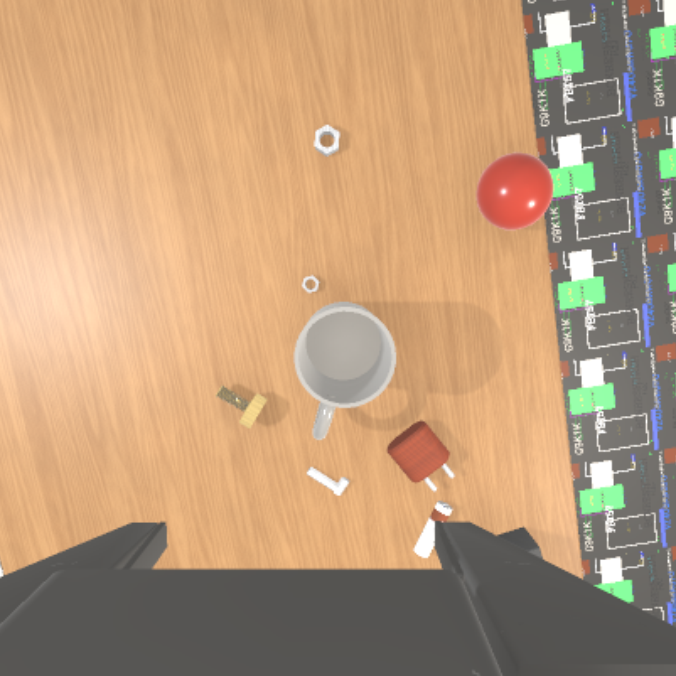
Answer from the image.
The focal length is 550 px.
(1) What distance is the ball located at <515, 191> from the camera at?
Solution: Around 16.0 in.
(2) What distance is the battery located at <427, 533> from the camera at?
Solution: Around 18.7 in.
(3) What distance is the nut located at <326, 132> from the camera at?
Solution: Around 17.7 in.
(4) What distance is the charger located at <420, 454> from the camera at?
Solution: Around 17.9 in.
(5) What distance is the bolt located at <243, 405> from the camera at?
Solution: Around 18.0 in.
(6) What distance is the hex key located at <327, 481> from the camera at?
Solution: Around 18.8 in.
